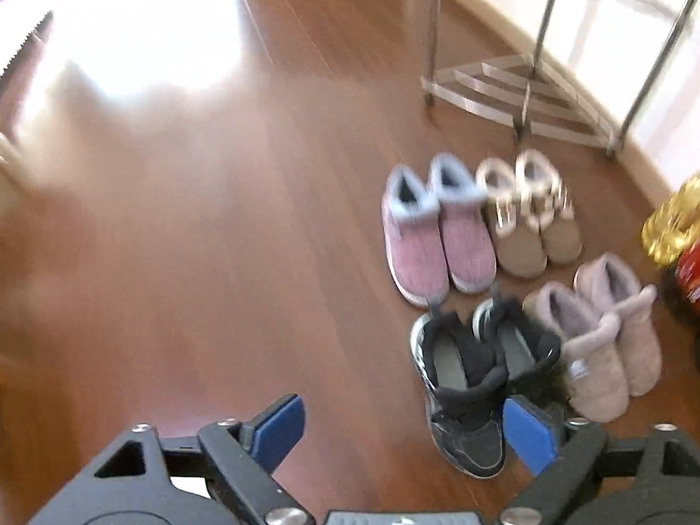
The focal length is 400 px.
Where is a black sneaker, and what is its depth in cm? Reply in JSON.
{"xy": [462, 373], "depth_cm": 60.5}
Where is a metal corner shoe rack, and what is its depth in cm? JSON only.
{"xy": [554, 108], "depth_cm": 97.0}
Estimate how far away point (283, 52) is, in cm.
107.4
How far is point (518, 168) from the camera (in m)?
0.794
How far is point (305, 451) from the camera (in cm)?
68.2
